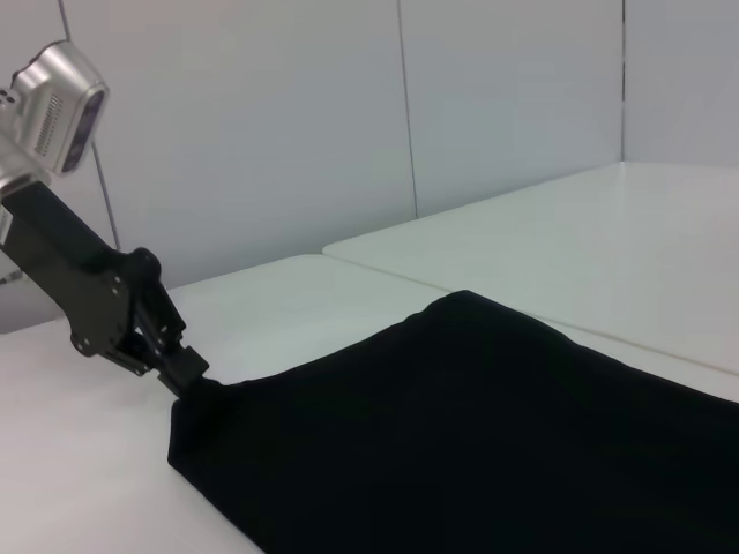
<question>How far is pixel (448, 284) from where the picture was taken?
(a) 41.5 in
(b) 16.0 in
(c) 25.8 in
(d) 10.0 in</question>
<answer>(c)</answer>
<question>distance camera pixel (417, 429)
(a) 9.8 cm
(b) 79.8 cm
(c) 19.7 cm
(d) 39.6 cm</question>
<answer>(d)</answer>
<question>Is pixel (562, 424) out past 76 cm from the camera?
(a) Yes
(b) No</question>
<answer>(b)</answer>
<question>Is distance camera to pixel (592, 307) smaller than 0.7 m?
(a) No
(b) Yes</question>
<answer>(b)</answer>
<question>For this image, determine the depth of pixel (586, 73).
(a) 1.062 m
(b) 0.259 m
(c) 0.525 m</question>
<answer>(a)</answer>
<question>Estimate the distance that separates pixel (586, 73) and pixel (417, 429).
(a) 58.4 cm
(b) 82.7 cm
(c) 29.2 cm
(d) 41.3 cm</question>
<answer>(b)</answer>
